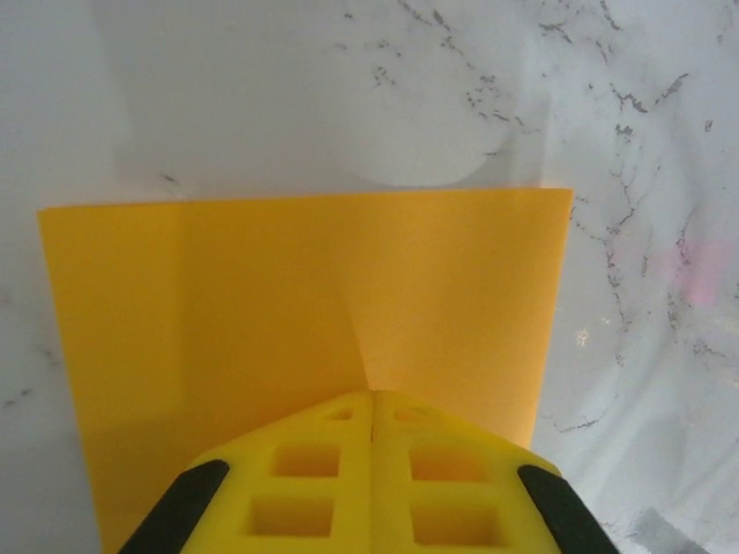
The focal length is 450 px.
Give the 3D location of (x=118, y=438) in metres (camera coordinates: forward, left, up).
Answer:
(0.068, 0.038, -0.025)

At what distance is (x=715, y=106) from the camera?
126 millimetres

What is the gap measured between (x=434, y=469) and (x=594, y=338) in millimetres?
78

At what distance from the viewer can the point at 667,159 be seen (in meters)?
0.122

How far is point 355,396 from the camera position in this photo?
86mm

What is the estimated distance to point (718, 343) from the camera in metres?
0.173

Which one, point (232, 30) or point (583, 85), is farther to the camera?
point (583, 85)

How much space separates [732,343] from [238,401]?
19.8cm

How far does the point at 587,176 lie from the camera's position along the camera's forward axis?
0.349ft

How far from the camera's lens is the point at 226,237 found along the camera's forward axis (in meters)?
0.068

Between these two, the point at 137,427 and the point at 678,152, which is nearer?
the point at 137,427

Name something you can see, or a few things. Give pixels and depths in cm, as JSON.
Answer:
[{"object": "sheet", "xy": [300, 312], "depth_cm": 7.7}]

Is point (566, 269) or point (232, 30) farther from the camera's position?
point (566, 269)

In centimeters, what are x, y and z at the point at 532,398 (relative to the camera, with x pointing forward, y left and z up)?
(11.9, -4.3, -3.3)

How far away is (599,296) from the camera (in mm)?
123

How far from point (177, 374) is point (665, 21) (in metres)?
0.130

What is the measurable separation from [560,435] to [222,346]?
107 mm

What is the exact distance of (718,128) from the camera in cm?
13.0
